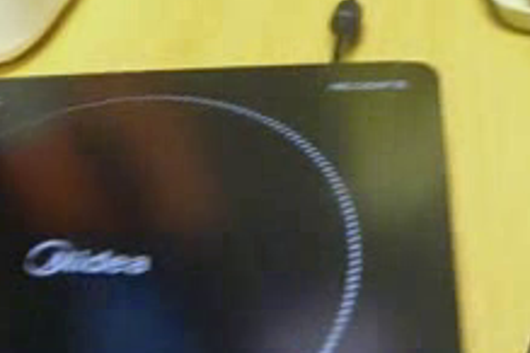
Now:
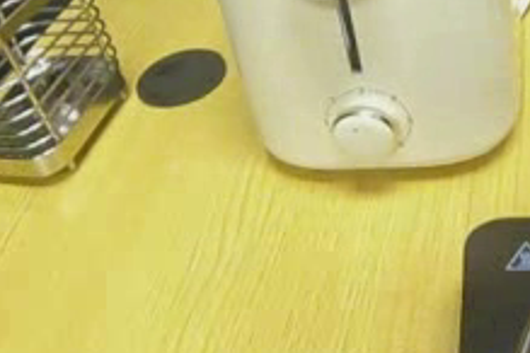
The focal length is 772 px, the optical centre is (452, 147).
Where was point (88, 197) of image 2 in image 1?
out of view
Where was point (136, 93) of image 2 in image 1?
out of view
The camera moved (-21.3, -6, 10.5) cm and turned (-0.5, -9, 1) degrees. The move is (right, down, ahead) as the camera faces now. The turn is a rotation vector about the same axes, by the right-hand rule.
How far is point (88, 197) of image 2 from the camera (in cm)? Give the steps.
In image 1: out of view, so can't triangulate
Depth ≈ 33.2 cm
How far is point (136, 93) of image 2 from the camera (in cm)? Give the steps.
In image 1: out of view, so can't triangulate
Depth ≈ 39.6 cm
